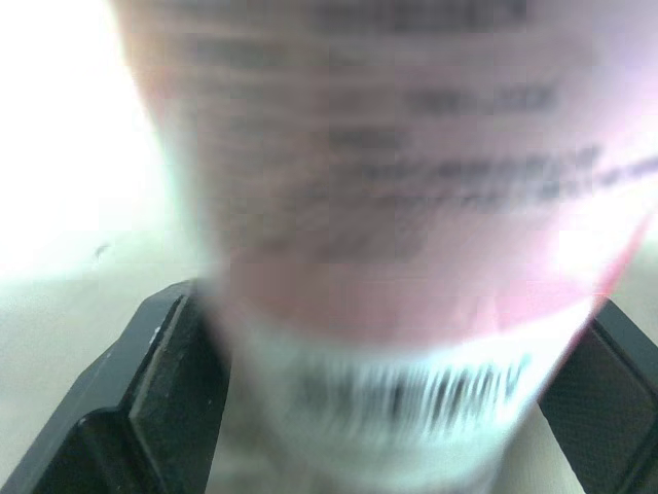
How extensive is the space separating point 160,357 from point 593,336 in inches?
2.78

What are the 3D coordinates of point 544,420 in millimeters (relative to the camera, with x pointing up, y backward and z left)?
(-30, -69, -37)

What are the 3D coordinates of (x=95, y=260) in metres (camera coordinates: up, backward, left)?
(-0.004, -0.123, 0.072)

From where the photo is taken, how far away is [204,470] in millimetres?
74

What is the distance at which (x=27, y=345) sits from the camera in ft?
0.337

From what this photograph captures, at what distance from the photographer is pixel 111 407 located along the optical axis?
0.056 m

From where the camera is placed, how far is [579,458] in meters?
0.069

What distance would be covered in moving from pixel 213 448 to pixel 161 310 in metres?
0.027

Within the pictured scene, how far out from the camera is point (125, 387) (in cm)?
5.8

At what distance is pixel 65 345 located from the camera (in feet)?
0.336

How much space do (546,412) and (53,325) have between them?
11.9cm

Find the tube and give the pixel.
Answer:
(391, 207)

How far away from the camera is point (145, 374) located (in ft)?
0.197

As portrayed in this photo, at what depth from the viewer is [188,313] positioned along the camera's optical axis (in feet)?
0.231
